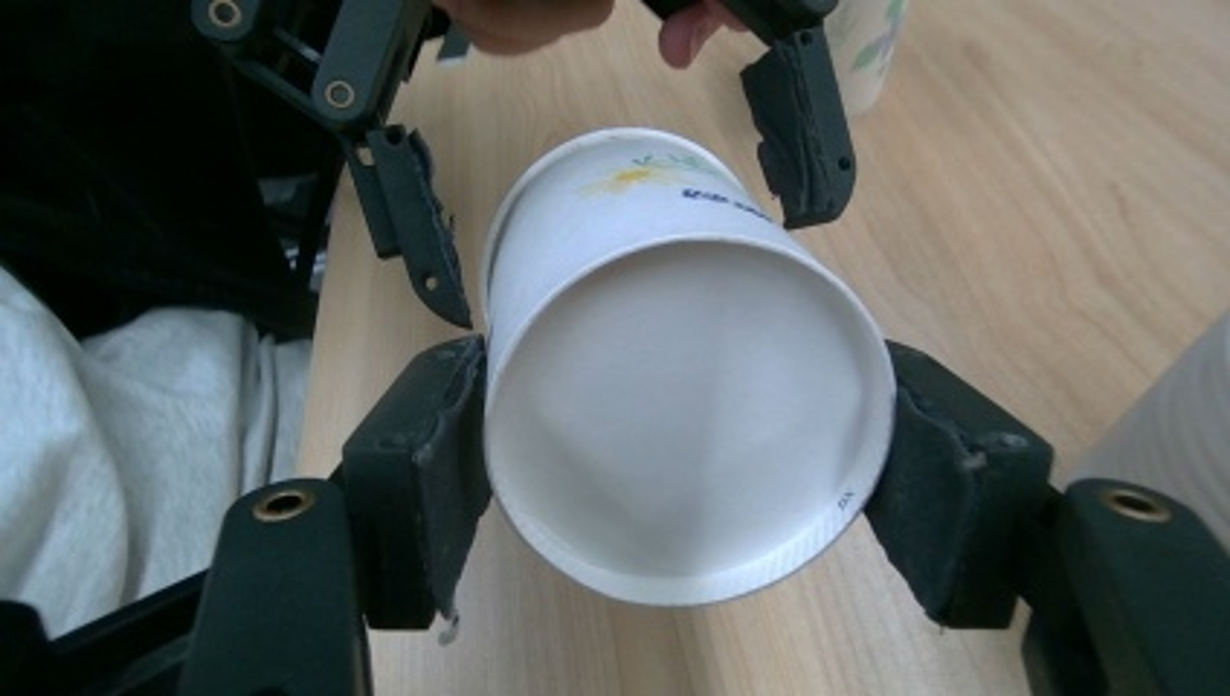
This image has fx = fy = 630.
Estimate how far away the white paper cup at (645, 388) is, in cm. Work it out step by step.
Physical size ≈ 4.9 cm
Opposite edges: (514, 520), (793, 241)
Size in the image = √((793 − 514)² + (520 − 241)²) = 395 px
Distance = focal length × physical size ÷ size in the image = 630 × 4.9 ÷ 395 = 7.8 cm
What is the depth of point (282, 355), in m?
0.330
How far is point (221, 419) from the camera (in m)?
0.250
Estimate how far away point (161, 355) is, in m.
0.272
